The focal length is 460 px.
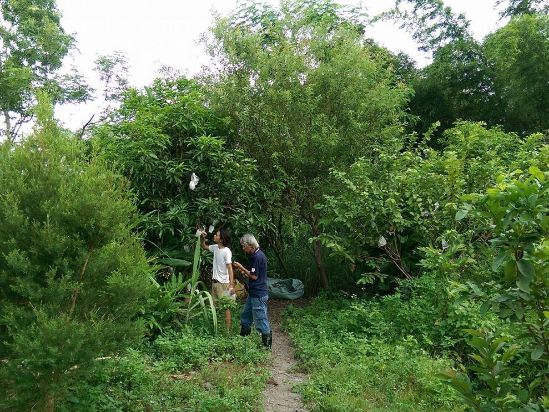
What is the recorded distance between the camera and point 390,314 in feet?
20.3

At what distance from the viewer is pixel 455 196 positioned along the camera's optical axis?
644cm

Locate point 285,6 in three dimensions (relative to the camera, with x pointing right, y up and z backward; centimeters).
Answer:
(20, 369, -858)

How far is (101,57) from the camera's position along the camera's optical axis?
682 inches

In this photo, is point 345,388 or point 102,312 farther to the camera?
point 345,388

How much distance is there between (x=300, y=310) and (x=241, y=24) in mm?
5220

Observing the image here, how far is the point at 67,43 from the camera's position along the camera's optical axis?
17228 mm

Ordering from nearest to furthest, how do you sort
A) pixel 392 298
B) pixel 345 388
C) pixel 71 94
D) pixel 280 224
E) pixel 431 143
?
pixel 345 388, pixel 392 298, pixel 280 224, pixel 431 143, pixel 71 94

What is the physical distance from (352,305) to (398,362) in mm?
1538

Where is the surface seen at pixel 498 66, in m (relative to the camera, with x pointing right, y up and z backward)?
(6.14, 3.82, -12.94)

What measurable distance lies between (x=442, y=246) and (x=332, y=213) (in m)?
1.68

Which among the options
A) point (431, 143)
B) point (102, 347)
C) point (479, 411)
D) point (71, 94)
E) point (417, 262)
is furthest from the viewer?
point (71, 94)

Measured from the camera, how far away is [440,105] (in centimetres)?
1453

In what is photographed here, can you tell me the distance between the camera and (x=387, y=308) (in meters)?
6.43

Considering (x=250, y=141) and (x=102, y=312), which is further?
(x=250, y=141)

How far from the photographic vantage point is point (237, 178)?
7.18 metres

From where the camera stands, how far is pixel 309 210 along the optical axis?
330 inches

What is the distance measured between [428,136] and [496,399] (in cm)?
625

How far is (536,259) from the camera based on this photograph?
1931mm

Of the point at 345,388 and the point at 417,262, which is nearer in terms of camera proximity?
the point at 345,388

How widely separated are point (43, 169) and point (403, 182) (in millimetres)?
5272

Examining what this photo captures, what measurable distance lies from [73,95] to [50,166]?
51.8ft

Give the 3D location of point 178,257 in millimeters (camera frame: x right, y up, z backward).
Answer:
(-1455, -774, -6932)
